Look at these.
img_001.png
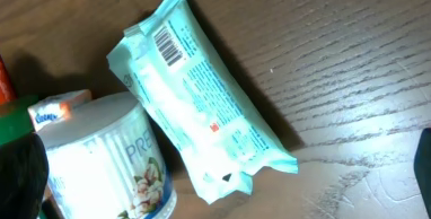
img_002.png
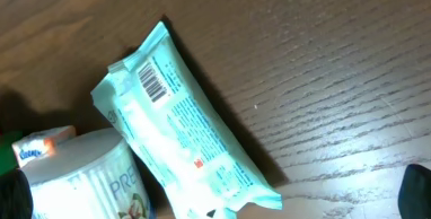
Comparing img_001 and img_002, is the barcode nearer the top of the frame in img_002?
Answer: no
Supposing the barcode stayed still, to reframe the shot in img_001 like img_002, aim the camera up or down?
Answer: up
